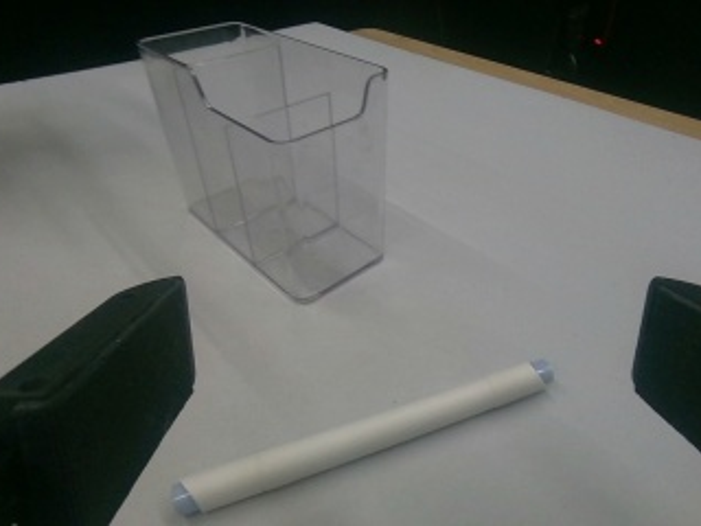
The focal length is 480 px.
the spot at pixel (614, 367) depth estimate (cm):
20.3
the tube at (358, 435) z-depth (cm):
17.3
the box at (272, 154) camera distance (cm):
18.8
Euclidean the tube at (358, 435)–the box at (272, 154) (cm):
11.1
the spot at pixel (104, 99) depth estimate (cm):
46.8
